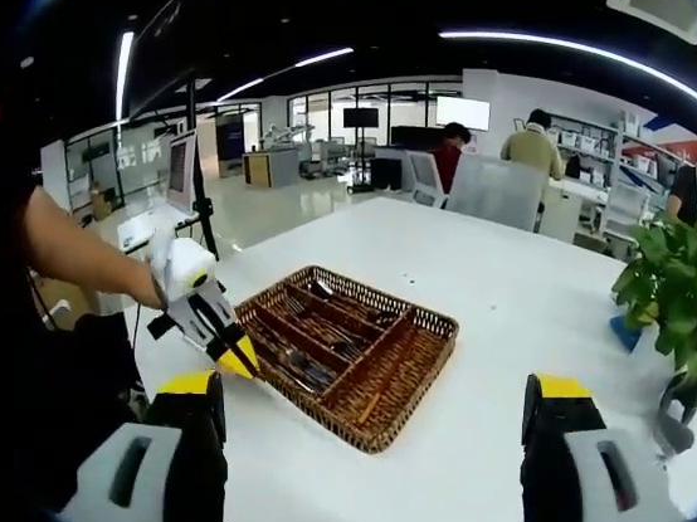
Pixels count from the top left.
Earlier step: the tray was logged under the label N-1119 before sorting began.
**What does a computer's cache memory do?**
It keeps frequently used data close to the processor so it can be reached faster.

**Say how much deeper the surface at column 273, row 107 sits than the basket @ column 350, row 350. Roughly is fine. Answer in a sentence.**
The surface at column 273, row 107 is more remote from the camera than the basket @ column 350, row 350 by 5.6 m.

**At what distance from the camera does the surface at column 228, row 393 appear? Roughly is fine. Answer in a sentence.**
In this image, the depth of the surface at column 228, row 393 is roughly 0.4 m.

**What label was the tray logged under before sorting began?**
N-1119

**Using depth, how far is the basket @ column 350, row 350 from the surface at column 225, row 243? Roughly is fine. Answer in a sentence.**
The Euclidean distance from the basket @ column 350, row 350 to the surface at column 225, row 243 measures 3.0 m.

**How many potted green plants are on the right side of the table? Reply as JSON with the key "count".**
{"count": 1}

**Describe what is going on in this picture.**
In an office, a person's arm holds a gripper with yellow tips next to a woven divided tray of utensils on a white table, with people and chairs in the background.

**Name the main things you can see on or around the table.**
Woven cutlery tray, utensils, green plant, grippers, chairs, people

